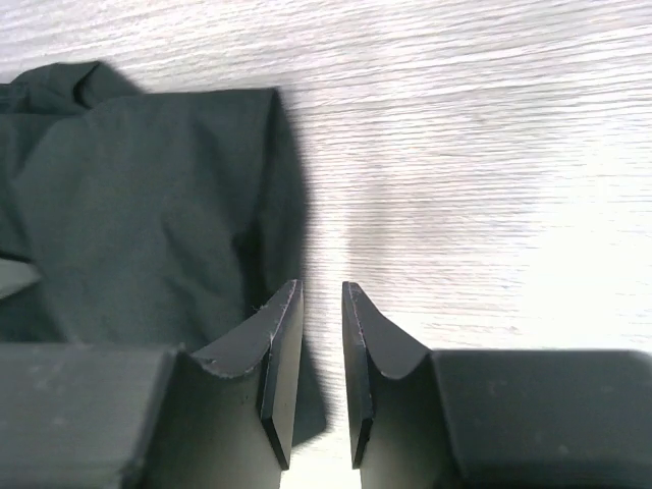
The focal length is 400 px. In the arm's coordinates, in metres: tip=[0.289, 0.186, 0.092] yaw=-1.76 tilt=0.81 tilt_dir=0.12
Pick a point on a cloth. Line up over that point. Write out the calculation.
Cloth: at (153, 206)
Where the gripper would land: (364, 262)
Offset right in the picture ~ -0.125 m
Offset up in the picture ~ 0.030 m
Picture right, in the arm's axes = (cos(yaw), sin(yaw)) = (cos(-1.76), sin(-1.76)) = (-0.188, -0.982)
Picture up, in the arm's axes = (-sin(yaw), cos(yaw)) = (0.982, -0.188)
Move = offset right * picture right + offset up * picture up = -0.125 * (-0.188, -0.982) + 0.030 * (0.982, -0.188) = (0.053, 0.117) m
New position = tip + move = (0.289, 0.186) + (0.053, 0.117) = (0.342, 0.303) m
Length of the move = sqrt(0.053**2 + 0.117**2) = 0.128 m
Lined up before moving (within 0.02 m)? 0.128 >= 0.02, so no
